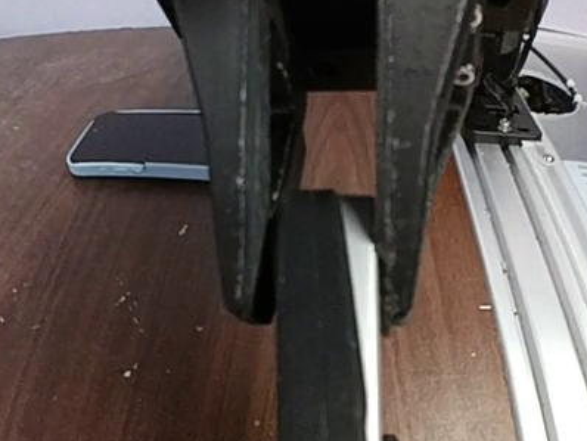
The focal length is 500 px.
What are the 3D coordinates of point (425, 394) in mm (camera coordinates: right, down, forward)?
(61, 82, 217)

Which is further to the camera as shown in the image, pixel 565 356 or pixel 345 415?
pixel 565 356

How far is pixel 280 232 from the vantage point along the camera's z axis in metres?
0.085

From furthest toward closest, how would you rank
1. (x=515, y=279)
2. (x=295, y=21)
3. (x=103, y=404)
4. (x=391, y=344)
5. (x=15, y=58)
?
(x=15, y=58) → (x=515, y=279) → (x=391, y=344) → (x=103, y=404) → (x=295, y=21)

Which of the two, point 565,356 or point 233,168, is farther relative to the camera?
point 565,356

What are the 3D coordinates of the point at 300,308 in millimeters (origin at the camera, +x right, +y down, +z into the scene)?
(1, 13, 74)

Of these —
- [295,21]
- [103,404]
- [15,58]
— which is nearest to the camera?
[295,21]

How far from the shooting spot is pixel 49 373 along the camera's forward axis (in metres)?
0.225

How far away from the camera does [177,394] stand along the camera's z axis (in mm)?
220

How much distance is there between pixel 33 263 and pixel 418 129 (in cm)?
27.8

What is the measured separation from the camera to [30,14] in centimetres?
64.8

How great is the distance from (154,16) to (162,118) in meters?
0.343

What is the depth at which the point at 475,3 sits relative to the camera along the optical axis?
0.081 metres

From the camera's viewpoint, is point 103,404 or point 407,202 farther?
point 103,404

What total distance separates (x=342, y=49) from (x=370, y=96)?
0.314m

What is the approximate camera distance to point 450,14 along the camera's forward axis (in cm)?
7.9

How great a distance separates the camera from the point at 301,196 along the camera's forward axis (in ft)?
0.287

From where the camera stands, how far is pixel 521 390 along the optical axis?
21.4 cm

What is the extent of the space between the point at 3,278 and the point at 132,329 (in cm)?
10.0

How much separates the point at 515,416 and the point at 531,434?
1.2cm

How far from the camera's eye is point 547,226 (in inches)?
11.76

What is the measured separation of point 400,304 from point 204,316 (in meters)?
0.190

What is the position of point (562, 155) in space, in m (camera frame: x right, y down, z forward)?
(0.217, -0.052, 0.358)
